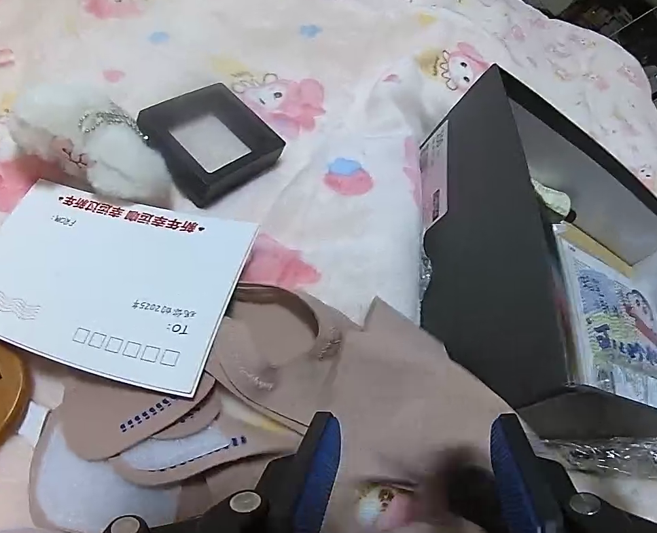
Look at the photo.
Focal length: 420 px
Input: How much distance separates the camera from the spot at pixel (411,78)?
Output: Approximately 33.5 cm.
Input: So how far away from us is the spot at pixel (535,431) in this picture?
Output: I'd estimate 15.6 cm.
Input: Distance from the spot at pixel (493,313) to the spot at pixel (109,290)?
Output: Looks like 16.4 cm.
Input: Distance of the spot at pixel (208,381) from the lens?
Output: Somewhere near 14.8 cm.
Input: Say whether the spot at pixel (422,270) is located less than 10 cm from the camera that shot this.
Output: no
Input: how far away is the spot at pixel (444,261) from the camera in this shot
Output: Depth: 22.1 cm.
